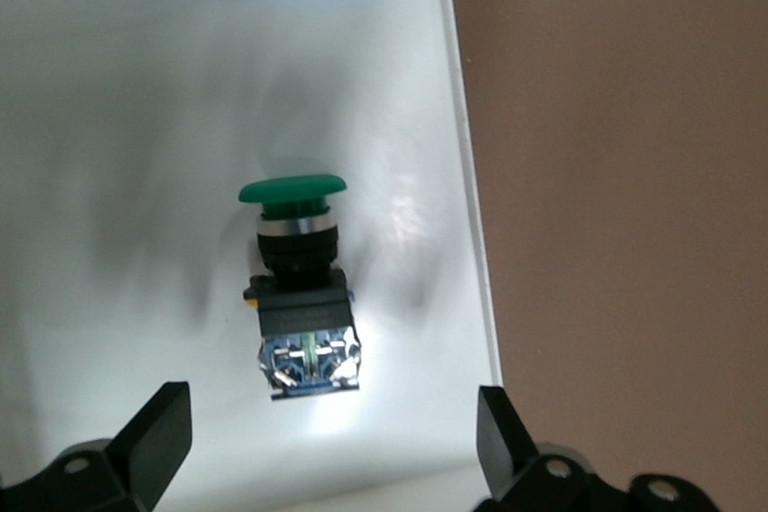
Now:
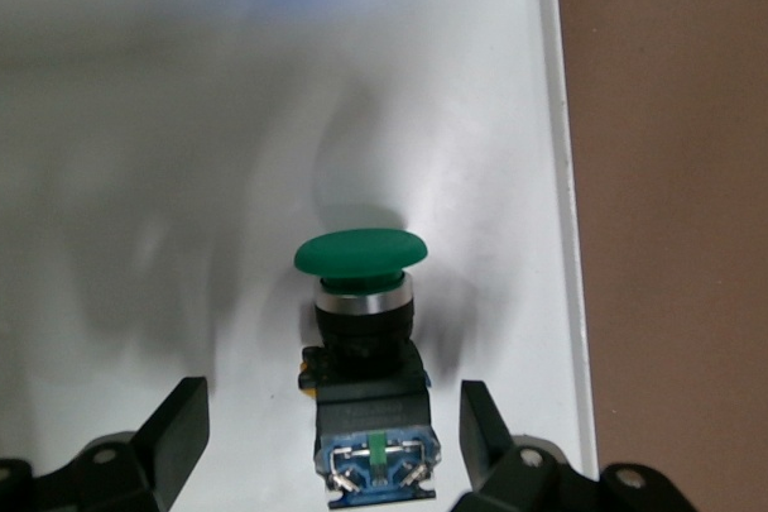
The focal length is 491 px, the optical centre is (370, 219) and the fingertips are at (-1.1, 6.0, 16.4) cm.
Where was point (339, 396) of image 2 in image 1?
[276, 304]
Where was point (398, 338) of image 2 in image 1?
[323, 255]
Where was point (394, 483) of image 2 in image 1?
[325, 378]
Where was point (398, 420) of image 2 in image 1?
[325, 323]
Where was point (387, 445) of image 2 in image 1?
[317, 346]
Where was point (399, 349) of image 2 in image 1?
[327, 268]
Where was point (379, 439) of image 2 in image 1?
[310, 340]
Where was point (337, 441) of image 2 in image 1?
[276, 342]
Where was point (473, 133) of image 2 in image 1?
[387, 95]
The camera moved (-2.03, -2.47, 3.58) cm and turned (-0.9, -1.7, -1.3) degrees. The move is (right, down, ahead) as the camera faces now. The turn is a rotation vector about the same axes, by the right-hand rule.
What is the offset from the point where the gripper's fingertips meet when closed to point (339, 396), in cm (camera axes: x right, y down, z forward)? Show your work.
In image 1: (276, 304)
Lens distortion: small
With the camera's turn undone = (276, 304) rotated by (0.9, 1.7, 1.3) degrees = (289, 294)
Disparity in y = 294 - 396 = -102 px
Pixels from centre = 294 - 219 = 75 px
Depth = (focal length * move down - pixels from centre * move ahead) / disparity = (491 * (-2.47) - 75 * 3.58) / (-102) = (-1212.77 - 268.5) / (-102) = -1481.27 / (-102) = 14.5 cm
Right of the camera = (x - centre x) * depth / focal length = (339 - 370) * 14.5 / 491 = -0.9 cm
Down from the camera = (y - centre y) * depth / focal length = (396 - 219) * 14.5 / 491 = 5.2 cm
From the fingertips = (right, down, depth) - fingertips = (-0.9, 5.2, 14.5) - (-1.1, 6.0, 16.4) = (0.2, -0.8, -1.9) cm
Between the fingers? yes
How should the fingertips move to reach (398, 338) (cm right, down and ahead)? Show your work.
In image 1: (323, 255)
Lens distortion: small
With the camera's turn undone = (323, 255) rotated by (0.9, 1.7, 1.3) degrees = (337, 246)
Disparity in y = 246 - 338 = -92 px
Pixels from centre = 246 - 219 = 27 px
Depth = (focal length * move down - pixels from centre * move ahead) / disparity = (491 * (-2.47) - 27 * 3.58) / (-92) = (-1212.77 - 96.66) / (-92) = -1309.43 / (-92) = 14.2 cm
Right of the camera = (x - centre x) * depth / focal length = (398 - 370) * 14.2 / 491 = 0.8 cm
Down from the camera = (y - centre y) * depth / focal length = (338 - 219) * 14.2 / 491 = 3.4 cm
From the fingertips = (right, down, depth) - fingertips = (0.8, 3.4, 14.2) - (-1.1, 6.0, 16.4) = (1.9, -2.6, -2.2) cm
Between the fingers? no
